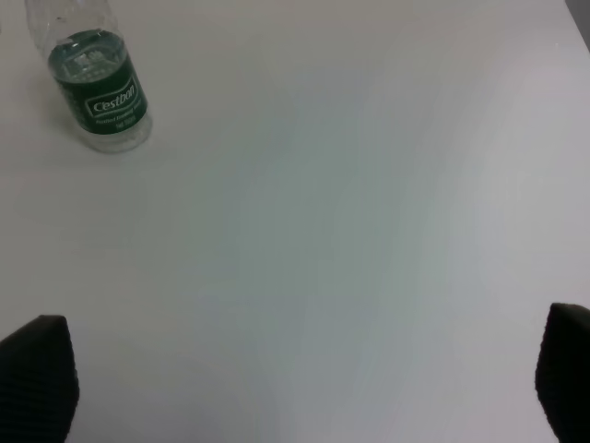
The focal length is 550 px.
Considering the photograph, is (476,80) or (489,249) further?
(476,80)

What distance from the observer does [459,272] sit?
0.365 meters

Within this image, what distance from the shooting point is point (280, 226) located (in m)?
0.393

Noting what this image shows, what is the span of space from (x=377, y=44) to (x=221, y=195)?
0.713ft

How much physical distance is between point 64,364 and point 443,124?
0.388 meters

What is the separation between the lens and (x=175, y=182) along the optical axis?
422 mm

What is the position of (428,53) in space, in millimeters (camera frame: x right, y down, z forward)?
(121, -154, 501)

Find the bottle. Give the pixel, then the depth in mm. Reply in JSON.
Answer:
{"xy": [95, 81], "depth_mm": 374}

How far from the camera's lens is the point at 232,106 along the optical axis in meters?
0.470

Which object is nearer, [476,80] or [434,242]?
[434,242]

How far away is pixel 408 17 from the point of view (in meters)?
0.535

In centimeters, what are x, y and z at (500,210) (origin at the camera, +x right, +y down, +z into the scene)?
(14.6, -1.0, 39.3)

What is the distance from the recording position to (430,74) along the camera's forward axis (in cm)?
48.4

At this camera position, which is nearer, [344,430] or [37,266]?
[344,430]

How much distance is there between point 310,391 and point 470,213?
0.560 feet

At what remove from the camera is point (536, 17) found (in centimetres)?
52.6

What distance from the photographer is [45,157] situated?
44.1 cm

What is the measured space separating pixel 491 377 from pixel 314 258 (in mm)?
130
